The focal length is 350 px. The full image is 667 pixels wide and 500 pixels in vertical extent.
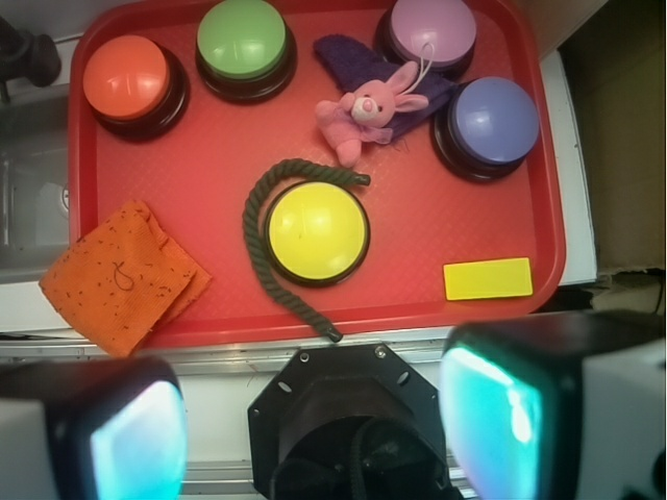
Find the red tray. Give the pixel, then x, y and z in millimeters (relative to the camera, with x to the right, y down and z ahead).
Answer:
(418, 251), at (86, -3, 291)

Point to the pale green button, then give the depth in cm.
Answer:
[242, 39], 26.2 cm

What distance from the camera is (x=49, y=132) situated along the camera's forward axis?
0.938ft

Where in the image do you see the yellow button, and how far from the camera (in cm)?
(315, 228), 25.0 cm

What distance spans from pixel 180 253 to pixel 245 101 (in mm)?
139

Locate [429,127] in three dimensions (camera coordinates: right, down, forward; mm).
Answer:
(99, -111, 296)

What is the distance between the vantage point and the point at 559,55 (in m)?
0.32

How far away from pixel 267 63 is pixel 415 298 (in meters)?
0.23

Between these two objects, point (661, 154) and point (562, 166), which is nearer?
point (661, 154)

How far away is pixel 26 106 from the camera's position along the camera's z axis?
28.7cm

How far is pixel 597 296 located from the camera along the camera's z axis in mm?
304

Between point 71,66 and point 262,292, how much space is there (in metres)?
0.26

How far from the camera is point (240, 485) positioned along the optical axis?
0.906ft

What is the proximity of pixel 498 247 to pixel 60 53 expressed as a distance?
0.43 meters

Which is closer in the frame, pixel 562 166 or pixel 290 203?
pixel 290 203

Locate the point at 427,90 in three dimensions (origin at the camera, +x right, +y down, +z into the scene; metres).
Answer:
(0.087, -0.129, 0.263)

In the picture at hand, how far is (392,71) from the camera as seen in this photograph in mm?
271

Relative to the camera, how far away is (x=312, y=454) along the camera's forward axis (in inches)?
7.56

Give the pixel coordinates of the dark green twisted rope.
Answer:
[252,235]

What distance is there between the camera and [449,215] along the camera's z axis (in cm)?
29.4
